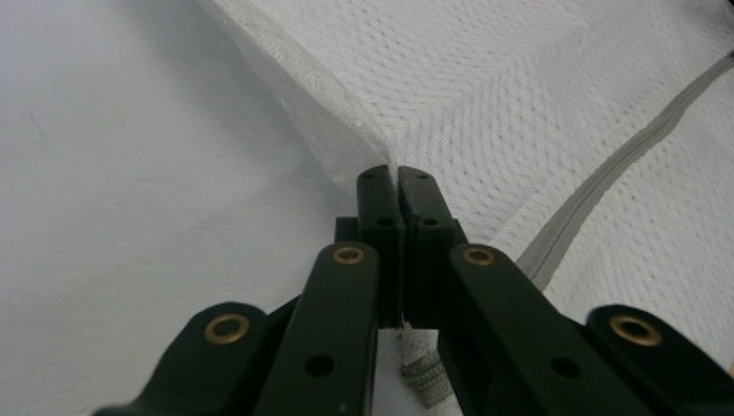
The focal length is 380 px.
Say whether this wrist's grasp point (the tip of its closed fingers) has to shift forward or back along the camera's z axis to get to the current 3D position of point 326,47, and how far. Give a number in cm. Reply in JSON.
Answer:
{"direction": "forward", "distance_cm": 3.9}

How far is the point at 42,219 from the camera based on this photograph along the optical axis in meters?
0.097

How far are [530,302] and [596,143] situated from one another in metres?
0.157

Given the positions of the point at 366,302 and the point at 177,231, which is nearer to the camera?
the point at 366,302

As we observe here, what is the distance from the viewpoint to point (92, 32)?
4.69 inches

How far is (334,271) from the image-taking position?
0.072 m

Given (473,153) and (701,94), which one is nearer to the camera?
(473,153)

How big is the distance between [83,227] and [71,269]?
0.44 inches

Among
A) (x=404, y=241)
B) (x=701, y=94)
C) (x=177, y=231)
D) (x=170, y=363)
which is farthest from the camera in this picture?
(x=701, y=94)

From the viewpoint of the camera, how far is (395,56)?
0.518 feet

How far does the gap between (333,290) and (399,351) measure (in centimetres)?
4.3

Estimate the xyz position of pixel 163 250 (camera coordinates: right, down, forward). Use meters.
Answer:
(-0.057, 0.012, 0.104)

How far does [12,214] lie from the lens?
3.76 inches

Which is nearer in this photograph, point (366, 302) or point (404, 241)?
point (366, 302)

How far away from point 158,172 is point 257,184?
0.094 ft

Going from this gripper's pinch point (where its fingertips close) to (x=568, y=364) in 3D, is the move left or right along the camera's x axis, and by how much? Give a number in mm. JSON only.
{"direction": "right", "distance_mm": 24}

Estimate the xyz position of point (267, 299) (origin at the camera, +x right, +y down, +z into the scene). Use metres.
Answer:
(-0.029, 0.026, 0.109)

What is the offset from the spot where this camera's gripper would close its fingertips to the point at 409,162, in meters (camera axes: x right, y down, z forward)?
(0.011, -0.013, 0.033)

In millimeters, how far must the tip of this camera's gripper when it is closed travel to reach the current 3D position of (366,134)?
20

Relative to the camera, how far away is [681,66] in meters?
0.249

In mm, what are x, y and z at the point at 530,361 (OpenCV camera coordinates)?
(23, 21, 52)

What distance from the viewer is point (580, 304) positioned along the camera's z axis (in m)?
0.147

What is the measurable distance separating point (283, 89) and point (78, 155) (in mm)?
61

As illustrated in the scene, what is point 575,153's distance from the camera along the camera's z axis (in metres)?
0.177

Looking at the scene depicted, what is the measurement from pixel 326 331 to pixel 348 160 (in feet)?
0.227

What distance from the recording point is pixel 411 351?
100mm

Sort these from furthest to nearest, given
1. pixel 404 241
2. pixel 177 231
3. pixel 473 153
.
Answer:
pixel 473 153 → pixel 177 231 → pixel 404 241
